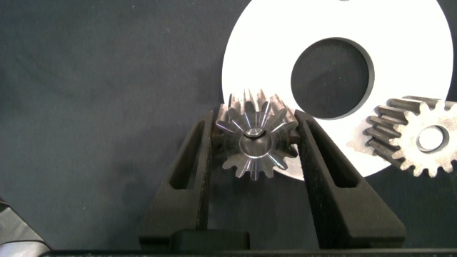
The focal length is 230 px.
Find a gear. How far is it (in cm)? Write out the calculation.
Location: (413, 131)
Endpoints: (411, 96), (411, 165)
Apparent size = 165 - 96 = 69 px
Physical size ~ 3.8 cm
Distance = focal length * physical size / apparent size = 230 * 3.8 / 69 = 12.7 cm
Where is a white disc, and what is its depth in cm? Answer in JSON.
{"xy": [395, 28], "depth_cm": 12.9}
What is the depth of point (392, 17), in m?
0.127
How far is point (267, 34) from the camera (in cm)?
13.6
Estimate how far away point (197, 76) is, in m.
0.157
